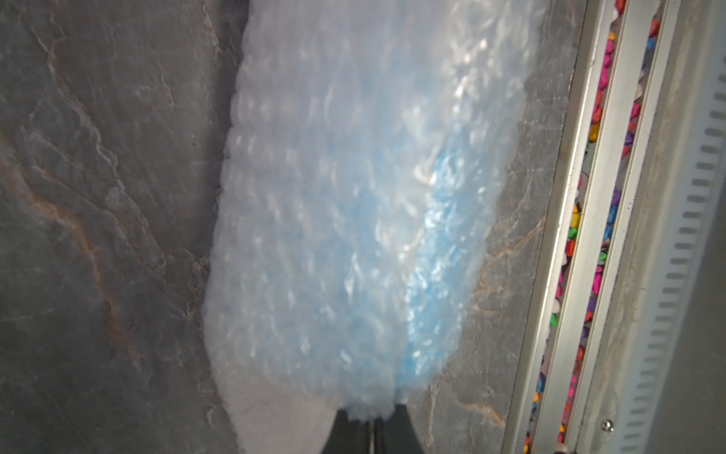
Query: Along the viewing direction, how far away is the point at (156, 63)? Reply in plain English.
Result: The depth is 11.6 cm.
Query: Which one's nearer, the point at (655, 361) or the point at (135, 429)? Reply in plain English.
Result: Pretty sure it's the point at (135, 429).
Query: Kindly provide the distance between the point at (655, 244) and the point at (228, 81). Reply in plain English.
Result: I get 29.2 cm.
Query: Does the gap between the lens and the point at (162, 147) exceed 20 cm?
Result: No
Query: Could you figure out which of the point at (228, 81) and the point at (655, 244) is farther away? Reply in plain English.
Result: The point at (655, 244) is deeper.
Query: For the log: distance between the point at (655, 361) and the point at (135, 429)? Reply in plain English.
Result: They're about 36.3 cm apart.
